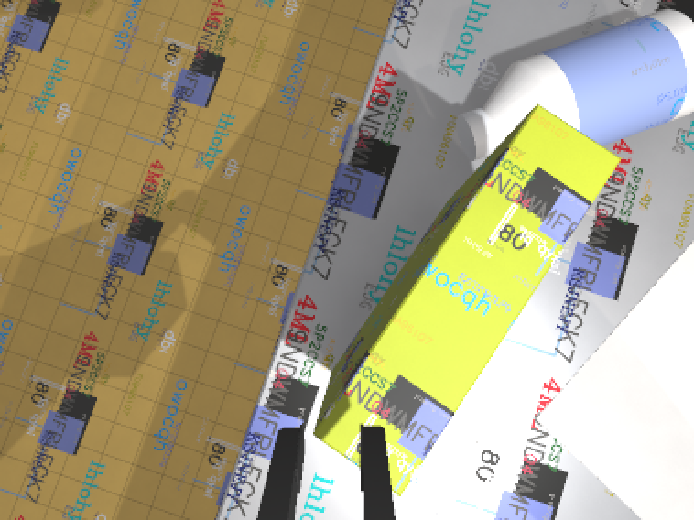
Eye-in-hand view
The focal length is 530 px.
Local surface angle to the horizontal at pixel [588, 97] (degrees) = 16
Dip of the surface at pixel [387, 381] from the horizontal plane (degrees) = 0
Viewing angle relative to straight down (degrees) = 5
